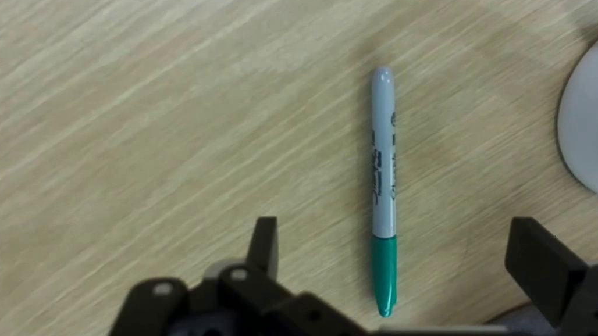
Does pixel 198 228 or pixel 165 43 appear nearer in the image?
pixel 165 43

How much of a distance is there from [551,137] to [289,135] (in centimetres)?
13.6

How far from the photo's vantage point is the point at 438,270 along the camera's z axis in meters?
0.236

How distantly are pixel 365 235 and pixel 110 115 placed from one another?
139 mm

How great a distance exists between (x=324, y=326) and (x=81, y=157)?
0.540ft

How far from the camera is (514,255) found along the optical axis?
15.1 cm

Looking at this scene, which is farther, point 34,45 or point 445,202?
point 445,202

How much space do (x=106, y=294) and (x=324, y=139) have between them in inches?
5.55

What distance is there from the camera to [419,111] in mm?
210

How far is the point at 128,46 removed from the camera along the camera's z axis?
19.3cm

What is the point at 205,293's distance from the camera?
0.377 feet

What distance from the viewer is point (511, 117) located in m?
0.215

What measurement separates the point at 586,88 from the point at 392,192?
0.101 metres

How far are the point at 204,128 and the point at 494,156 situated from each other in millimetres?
148

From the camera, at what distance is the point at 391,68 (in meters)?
0.203

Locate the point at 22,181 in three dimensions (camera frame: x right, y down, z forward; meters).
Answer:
(-0.131, 0.007, 0.207)

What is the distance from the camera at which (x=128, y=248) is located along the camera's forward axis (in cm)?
22.0

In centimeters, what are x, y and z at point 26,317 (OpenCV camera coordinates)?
(-14.4, 7.9, 22.7)

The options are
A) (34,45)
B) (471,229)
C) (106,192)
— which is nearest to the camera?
(34,45)

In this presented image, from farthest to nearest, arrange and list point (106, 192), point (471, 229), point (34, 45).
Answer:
1. point (471, 229)
2. point (106, 192)
3. point (34, 45)

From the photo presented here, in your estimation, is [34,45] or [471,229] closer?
[34,45]

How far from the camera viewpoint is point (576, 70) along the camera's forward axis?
20.5cm

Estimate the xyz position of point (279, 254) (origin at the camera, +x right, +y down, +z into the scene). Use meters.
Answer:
(-0.010, 0.046, 0.227)
